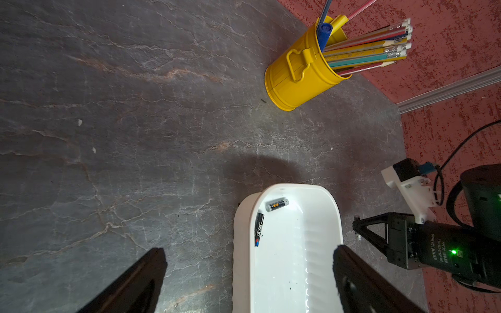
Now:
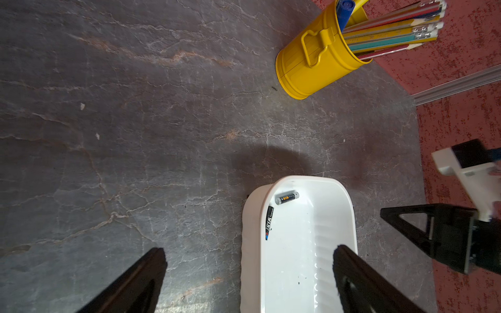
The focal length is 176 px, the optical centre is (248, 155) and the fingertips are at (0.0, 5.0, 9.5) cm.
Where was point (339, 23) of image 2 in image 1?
[319, 43]
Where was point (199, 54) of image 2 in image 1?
[191, 71]
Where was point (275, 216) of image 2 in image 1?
[265, 223]
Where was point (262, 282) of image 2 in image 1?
[252, 286]
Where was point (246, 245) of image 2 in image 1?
[237, 252]
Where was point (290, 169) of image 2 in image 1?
[280, 177]
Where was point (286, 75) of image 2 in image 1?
[274, 89]
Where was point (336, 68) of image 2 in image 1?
[319, 83]
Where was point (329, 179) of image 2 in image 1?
[316, 186]
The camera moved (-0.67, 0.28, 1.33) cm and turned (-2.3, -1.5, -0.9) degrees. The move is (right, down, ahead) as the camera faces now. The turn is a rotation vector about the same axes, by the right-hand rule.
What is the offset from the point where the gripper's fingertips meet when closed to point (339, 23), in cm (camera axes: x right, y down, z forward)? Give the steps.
Match in image 1: (319, 43)
Lens distortion: small
With the camera's turn undone = (319, 43) rotated by (2.3, 1.5, 0.9) degrees = (328, 33)
Parallax in x = 328 − 339 = -11 px
Pixels from centre = 328 − 248 = 80 px
Depth = (focal length × move right − pixels from centre × move ahead) / parallax = (176 × (-0.67) − 80 × 1.33) / (-11) = (-117.92 − 106.4) / (-11) = -224.32 / (-11) = 20.4 cm
Right of the camera ≈ 10.6 cm
Down from the camera ≈ -14.4 cm
Offset = (right, down, depth) − fingertips = (10.6, -14.4, 20.4) − (0.0, 5.0, 9.5) = (10.6, -19.4, 10.9) cm
Between the fingers? no
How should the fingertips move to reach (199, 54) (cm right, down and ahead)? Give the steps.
Match in image 1: (191, 71)
Lens distortion: small
With the camera's turn undone = (191, 71) rotated by (2.3, 1.5, 0.9) degrees = (196, 62)
Parallax in y = 62 − 54 = 8 px, too small to triangulate
Depth by eye ≈ 23.6 cm
Right of the camera ≈ -6.6 cm
Down from the camera ≈ -12.6 cm
Offset = (right, down, depth) − fingertips = (-6.6, -12.6, 23.6) − (0.0, 5.0, 9.5) = (-6.6, -17.6, 14.1) cm
Between the fingers? no
